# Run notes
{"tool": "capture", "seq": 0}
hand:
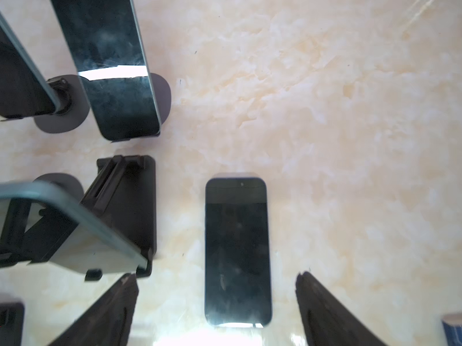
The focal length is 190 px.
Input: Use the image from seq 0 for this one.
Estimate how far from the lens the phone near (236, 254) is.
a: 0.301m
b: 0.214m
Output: b: 0.214m
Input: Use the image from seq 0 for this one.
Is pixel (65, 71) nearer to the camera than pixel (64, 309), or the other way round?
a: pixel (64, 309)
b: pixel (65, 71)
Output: a: pixel (64, 309)
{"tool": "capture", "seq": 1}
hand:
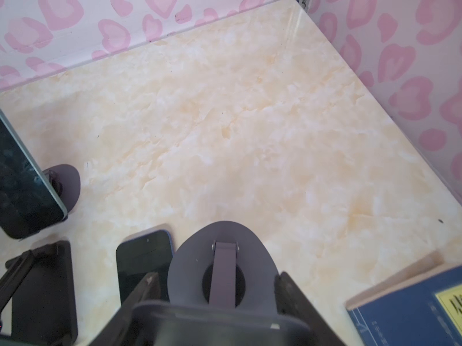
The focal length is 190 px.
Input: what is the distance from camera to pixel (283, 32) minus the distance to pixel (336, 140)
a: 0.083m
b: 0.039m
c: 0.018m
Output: a: 0.083m
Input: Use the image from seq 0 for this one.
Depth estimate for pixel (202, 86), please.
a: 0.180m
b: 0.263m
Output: b: 0.263m
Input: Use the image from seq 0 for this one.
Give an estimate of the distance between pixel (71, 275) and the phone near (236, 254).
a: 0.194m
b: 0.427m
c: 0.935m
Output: a: 0.194m
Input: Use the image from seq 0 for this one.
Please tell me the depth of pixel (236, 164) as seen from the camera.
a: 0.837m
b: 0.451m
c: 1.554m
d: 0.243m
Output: d: 0.243m
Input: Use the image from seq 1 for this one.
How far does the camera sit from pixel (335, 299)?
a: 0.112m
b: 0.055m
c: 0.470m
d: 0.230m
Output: d: 0.230m
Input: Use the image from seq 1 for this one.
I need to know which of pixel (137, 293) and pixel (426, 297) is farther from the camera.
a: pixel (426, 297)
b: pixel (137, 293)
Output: a: pixel (426, 297)
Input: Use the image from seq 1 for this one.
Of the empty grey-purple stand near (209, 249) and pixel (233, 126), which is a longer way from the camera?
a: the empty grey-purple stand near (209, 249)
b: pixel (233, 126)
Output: b: pixel (233, 126)
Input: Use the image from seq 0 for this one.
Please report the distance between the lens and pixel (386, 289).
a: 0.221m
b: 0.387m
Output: a: 0.221m
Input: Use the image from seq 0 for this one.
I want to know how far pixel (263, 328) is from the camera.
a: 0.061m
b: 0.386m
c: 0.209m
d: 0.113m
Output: c: 0.209m
